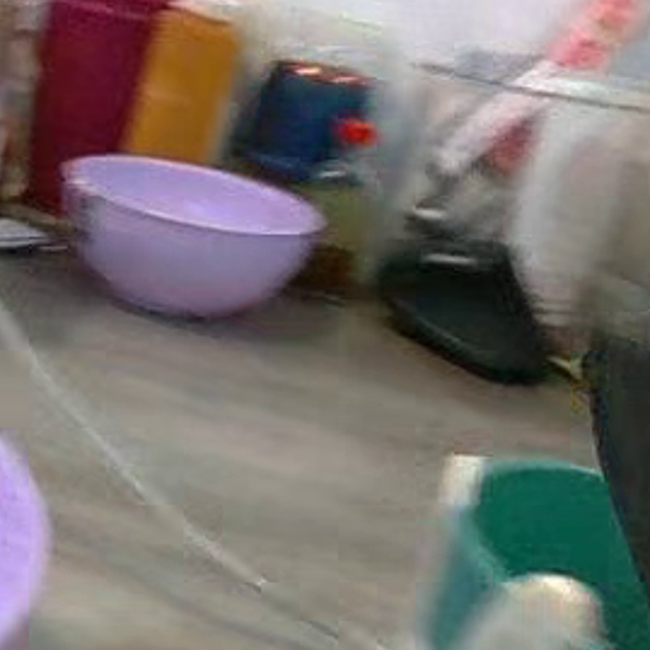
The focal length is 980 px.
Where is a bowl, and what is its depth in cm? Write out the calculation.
Position in the image: (180, 238)
Edges: (70, 221), (306, 260)
Size in pixels = √((306 - 70)² + (260 - 221)²) = 239 px
Actual size ≈ 12.5 cm
Distance from the camera = focal length × actual size / size in pixels = 980 × 12.5 / 239 = 51.3 cm
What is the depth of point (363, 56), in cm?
62.0
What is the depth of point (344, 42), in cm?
62.1
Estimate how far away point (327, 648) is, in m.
0.283
